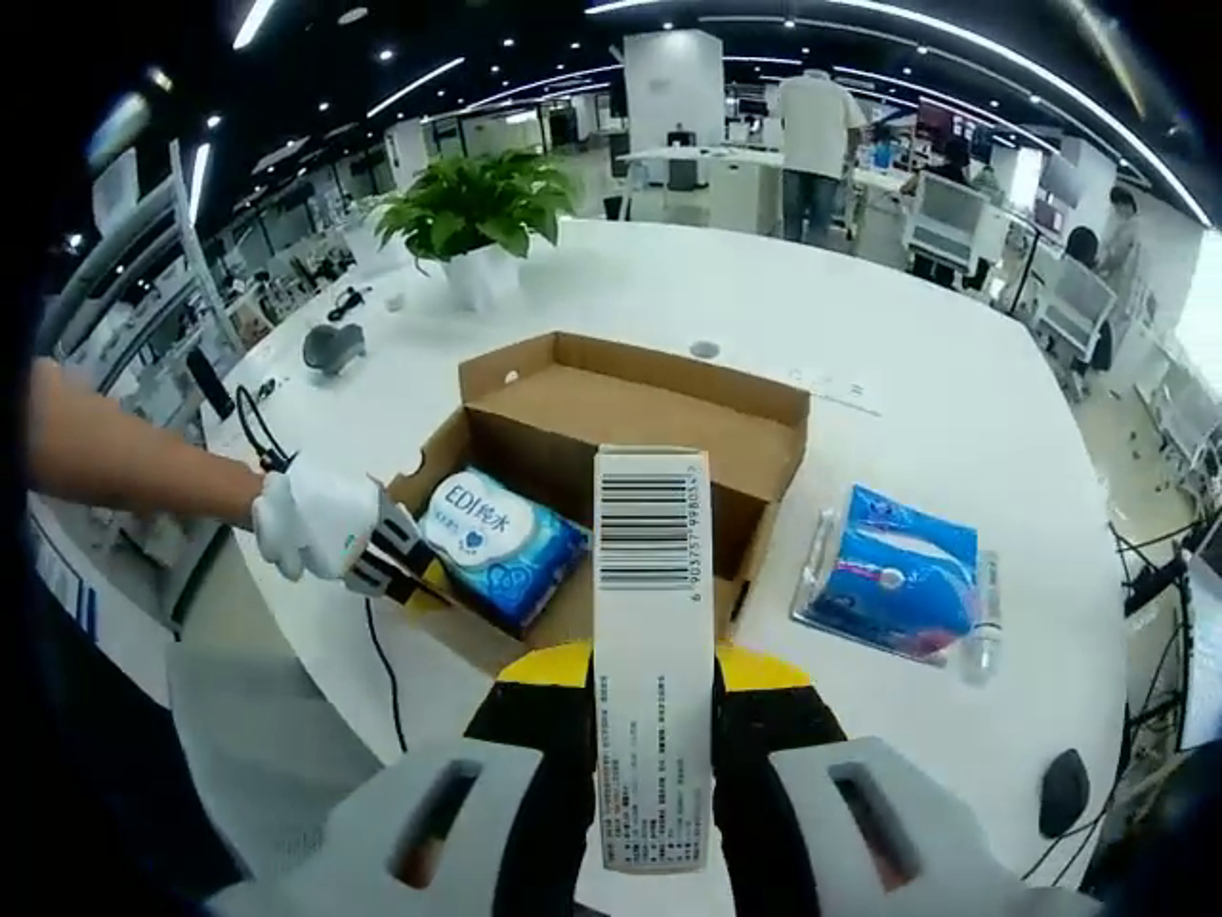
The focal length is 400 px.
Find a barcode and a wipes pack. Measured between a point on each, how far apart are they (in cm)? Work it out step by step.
Barcode: at (646, 511), depth ≈ 9.9 cm
Wipes pack: at (503, 543), depth ≈ 28.3 cm
Gap in the image plane ≈ 11.4 cm
Depth gap = 28.3 − 9.9 = 18.4 cm
Straight-line distance = √(gap in the image plane² + depth gap²) = √(11.4² + 18.4²) = 21.6 cm
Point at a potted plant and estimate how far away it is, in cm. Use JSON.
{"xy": [468, 214], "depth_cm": 52.4}
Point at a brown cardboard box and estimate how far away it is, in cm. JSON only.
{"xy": [554, 396], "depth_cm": 37.6}
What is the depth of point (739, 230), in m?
2.71
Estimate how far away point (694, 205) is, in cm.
335.1
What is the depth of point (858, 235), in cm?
228.4
